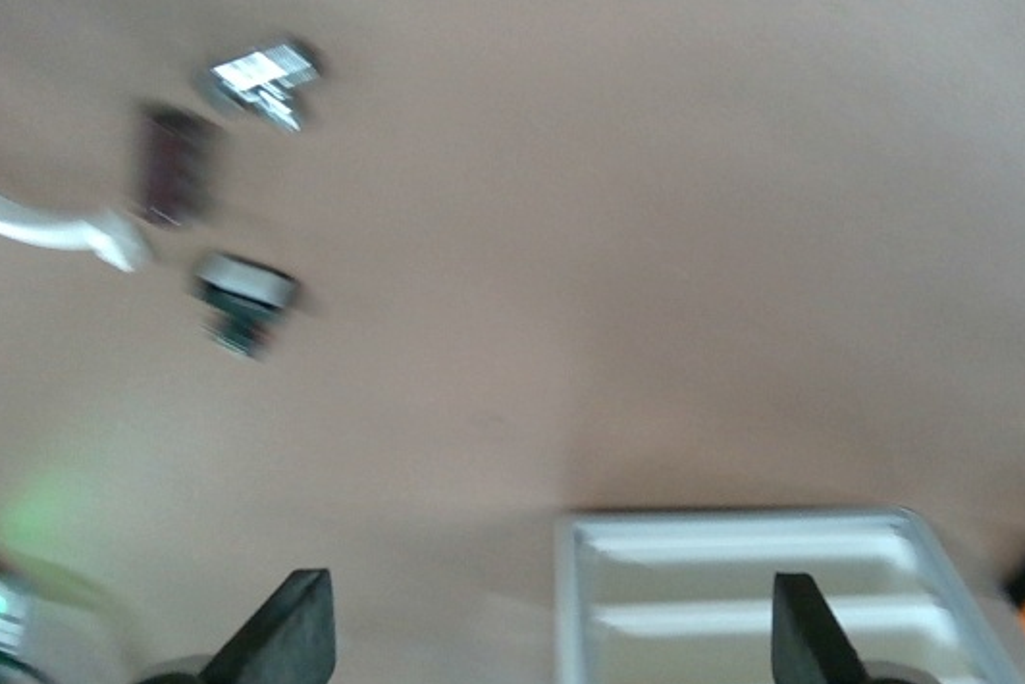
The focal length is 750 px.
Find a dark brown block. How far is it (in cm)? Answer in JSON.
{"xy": [172, 158], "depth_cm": 40.7}
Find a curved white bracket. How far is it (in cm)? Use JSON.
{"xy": [45, 226], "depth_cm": 43.2}
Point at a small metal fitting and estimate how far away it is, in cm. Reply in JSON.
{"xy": [262, 76], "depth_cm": 39.2}
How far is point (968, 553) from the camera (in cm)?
63.9
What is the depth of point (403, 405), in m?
0.526
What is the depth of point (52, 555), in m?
0.587
